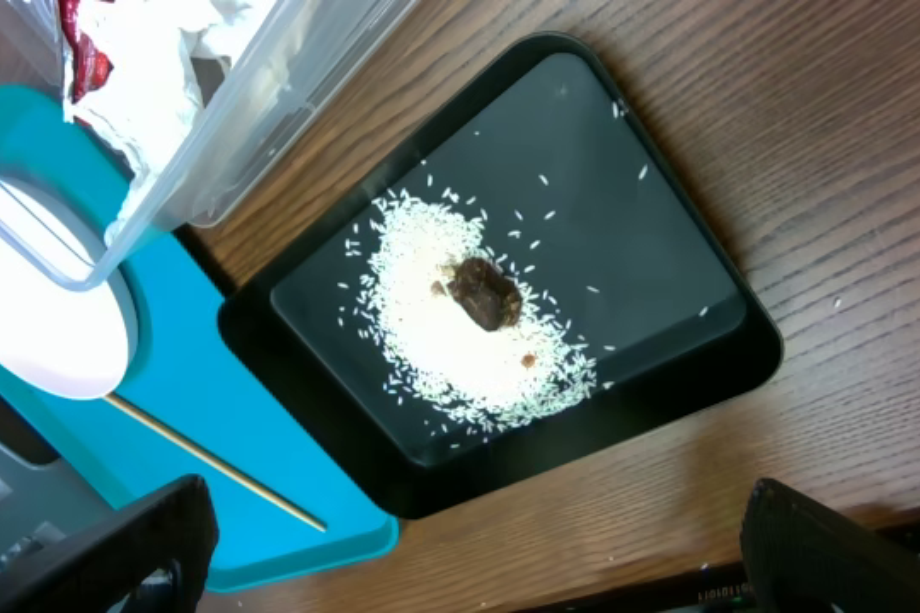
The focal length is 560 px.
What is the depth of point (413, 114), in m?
0.283
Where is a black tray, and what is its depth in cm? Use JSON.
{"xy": [535, 121], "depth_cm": 26.4}
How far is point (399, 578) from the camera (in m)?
0.475
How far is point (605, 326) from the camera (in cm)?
30.3
